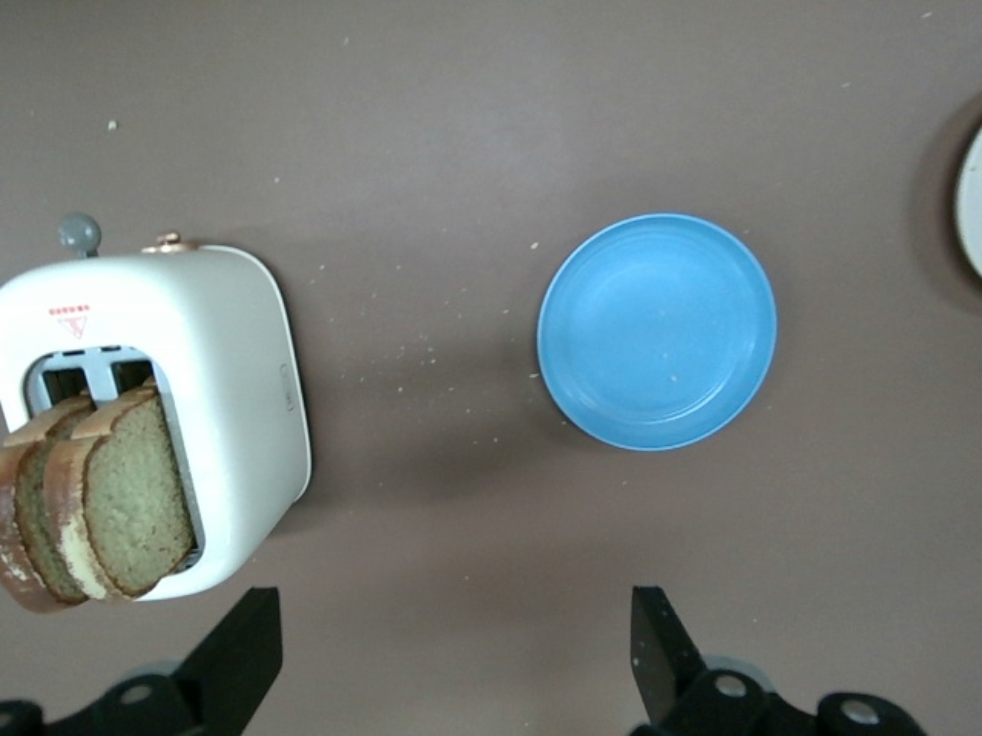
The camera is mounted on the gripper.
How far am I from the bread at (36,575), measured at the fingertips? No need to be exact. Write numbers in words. Two hundred sixty-eight millimetres.
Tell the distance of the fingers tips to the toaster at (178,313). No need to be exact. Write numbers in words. Two hundred seventy-four millimetres.
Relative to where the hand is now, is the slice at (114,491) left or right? Left.
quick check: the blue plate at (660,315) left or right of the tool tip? Right.
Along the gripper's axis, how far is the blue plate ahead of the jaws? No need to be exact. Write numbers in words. Three hundred fifty millimetres.
